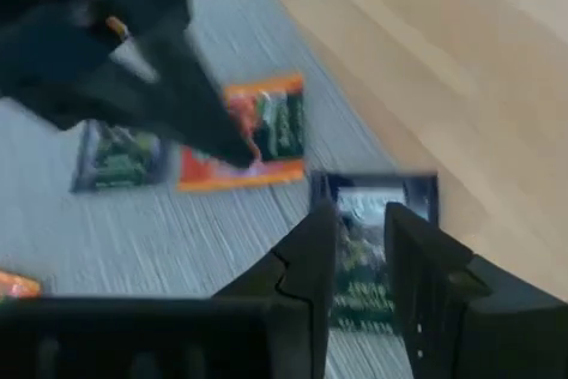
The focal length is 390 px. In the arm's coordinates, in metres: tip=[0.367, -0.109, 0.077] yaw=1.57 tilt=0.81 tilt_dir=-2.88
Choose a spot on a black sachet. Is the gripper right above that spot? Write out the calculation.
Black sachet: pixel (416, 192)
Spot straight below the gripper: (394, 271)
Error right in the image ≈ 0.014 m
Error up in the image ≈ 0.036 m
Image right, in the arm's axes = (cos(yaw), sin(yaw)) = (cos(1.57), sin(1.57)) = (0.001, 1.000)
Image up, in the arm's axes = (-sin(yaw), cos(yaw)) = (-1.000, 0.001)
Move = error right × image right + error up × image up = 0.014 × (0.001, 1.000) + 0.036 × (-1.000, 0.001) = (-0.036, 0.014) m
Target = tip + move = (0.367, -0.109) + (-0.036, 0.014) = (0.331, -0.095) m
Distance to move = √((-0.036)² + 0.014²) = 0.039 m
Lined up (within 0.02 m)? 0.039 ≥ 0.02, so no
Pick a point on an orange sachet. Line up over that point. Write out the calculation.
Orange sachet: pixel (269, 121)
Spot straight below the gripper: (394, 271)
Error right in the image ≈ -0.065 m
Error up in the image ≈ 0.085 m
Image right, in the arm's axes = (cos(yaw), sin(yaw)) = (cos(1.57), sin(1.57)) = (0.001, 1.000)
Image up, in the arm's axes = (-sin(yaw), cos(yaw)) = (-1.000, 0.001)
Move = error right × image right + error up × image up = -0.065 × (0.001, 1.000) + 0.085 × (-1.000, 0.001) = (-0.085, -0.065) m
Target = tip + move = (0.367, -0.109) + (-0.085, -0.065) = (0.282, -0.174) m
Distance to move = √((-0.085)² + (-0.065)²) = 0.107 m
Lined up to begin with (within 0.02 m)? 0.107 ≥ 0.02, so no
